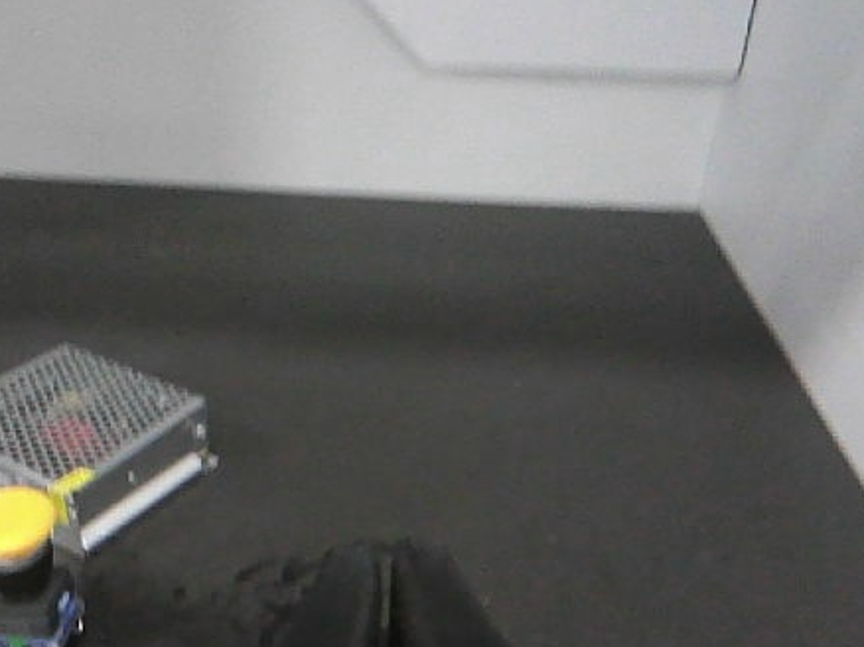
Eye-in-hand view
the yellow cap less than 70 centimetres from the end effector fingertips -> yes
